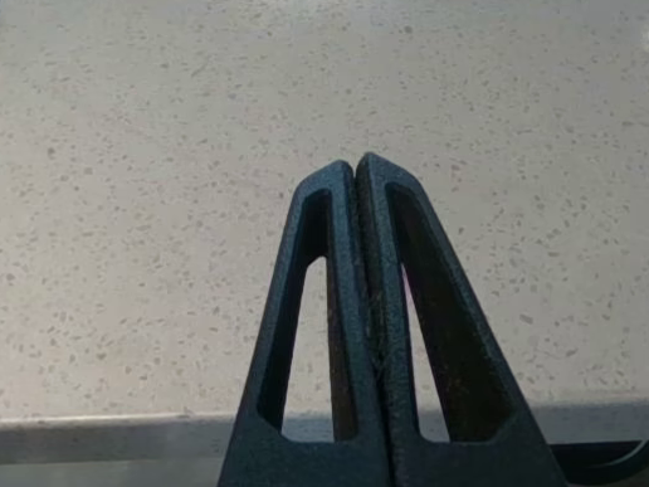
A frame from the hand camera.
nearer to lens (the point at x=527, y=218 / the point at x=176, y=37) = The point at x=527, y=218.
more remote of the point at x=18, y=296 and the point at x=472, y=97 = The point at x=472, y=97.
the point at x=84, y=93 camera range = 0.412 meters.
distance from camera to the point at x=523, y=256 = 0.340 meters.
